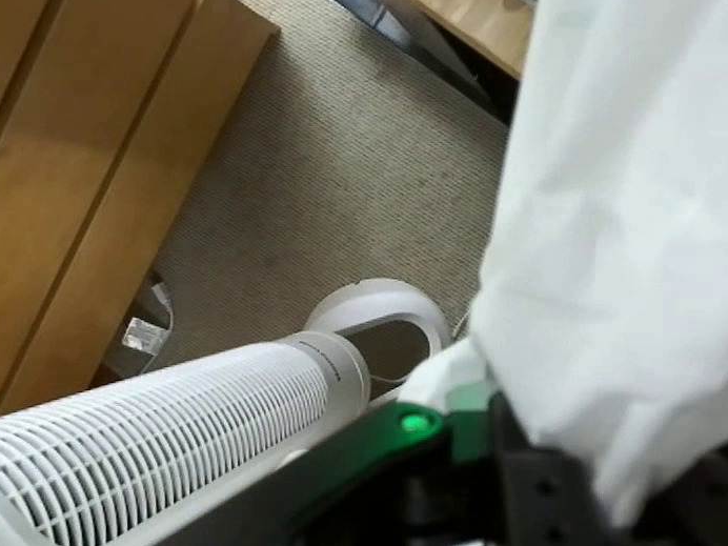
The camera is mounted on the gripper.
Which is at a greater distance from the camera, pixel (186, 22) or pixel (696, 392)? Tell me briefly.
The more distant is pixel (186, 22).
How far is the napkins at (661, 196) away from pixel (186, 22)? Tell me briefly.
It comes to 103.5 cm.
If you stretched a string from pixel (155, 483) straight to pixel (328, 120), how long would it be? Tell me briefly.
approx 87.7 cm
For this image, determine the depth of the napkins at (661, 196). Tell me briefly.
10.8 cm, roughly.
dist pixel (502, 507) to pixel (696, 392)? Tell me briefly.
It comes to 3.1 cm.
